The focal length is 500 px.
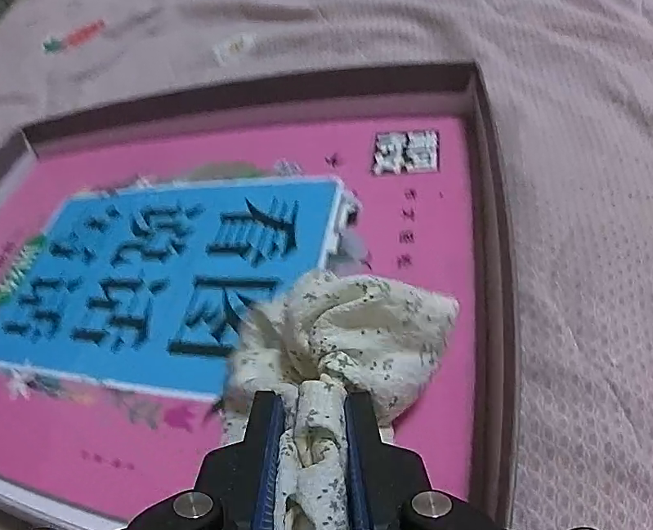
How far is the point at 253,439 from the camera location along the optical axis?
0.304 ft

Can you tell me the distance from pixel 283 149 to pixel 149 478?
0.558 feet

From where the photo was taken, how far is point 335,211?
0.214 m

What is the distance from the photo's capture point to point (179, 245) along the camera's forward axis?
8.62 inches

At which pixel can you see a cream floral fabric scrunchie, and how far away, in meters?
[348,330], 0.124 meters

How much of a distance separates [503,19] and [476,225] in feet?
0.590

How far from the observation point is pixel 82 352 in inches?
7.37

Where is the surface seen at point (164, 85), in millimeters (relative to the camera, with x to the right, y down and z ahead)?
(-114, -128, 329)

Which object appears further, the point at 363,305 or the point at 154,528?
the point at 363,305

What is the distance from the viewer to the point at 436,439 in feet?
0.451

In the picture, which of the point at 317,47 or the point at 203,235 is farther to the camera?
the point at 317,47

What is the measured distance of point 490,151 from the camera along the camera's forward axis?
0.188 m

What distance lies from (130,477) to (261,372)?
6.7 centimetres

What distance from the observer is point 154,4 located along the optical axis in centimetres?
43.1

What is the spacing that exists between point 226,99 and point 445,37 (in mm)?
137

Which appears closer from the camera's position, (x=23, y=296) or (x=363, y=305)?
(x=363, y=305)

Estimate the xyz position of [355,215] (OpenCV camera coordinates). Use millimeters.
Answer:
(12, -21, 210)

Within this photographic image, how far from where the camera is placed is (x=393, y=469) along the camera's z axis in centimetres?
8.7
